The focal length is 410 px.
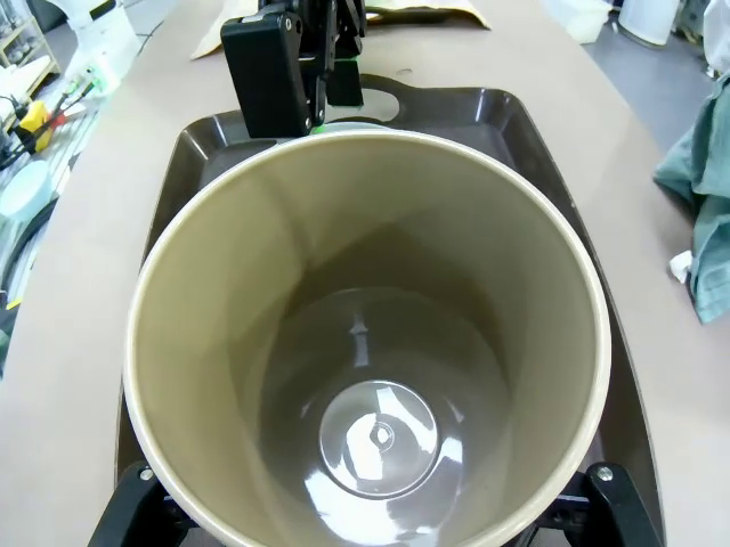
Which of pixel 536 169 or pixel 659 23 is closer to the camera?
pixel 536 169

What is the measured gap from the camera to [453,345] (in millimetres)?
156

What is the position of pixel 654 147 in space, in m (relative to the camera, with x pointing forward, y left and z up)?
(0.311, -0.268, 0.128)

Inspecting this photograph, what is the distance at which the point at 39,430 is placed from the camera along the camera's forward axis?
0.703 feet

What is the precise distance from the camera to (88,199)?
0.319 meters

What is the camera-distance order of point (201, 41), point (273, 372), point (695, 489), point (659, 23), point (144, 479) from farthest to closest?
point (659, 23) > point (201, 41) > point (695, 489) > point (273, 372) > point (144, 479)

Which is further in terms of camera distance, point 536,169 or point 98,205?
point 98,205

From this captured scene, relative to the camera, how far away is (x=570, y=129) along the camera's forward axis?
12.67 inches

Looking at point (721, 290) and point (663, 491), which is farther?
point (721, 290)

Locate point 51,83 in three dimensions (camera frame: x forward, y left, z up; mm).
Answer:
(2241, 2463, 1542)

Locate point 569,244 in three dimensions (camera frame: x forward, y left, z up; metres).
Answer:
(0.088, -0.046, 0.009)

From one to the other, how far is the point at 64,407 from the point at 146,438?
0.232m

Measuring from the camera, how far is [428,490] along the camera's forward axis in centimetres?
14.6

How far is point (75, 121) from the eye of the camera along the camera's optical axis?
64.0 cm

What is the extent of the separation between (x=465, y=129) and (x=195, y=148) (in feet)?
0.742

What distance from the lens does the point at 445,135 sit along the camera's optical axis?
320 millimetres

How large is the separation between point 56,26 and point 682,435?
590.1 cm

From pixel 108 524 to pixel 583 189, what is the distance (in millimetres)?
338

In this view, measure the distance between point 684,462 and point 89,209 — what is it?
500mm

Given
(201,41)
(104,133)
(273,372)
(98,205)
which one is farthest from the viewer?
(201,41)

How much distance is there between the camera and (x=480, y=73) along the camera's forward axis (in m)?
0.367

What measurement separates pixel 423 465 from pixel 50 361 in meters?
0.276

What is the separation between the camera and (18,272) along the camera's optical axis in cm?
46.3
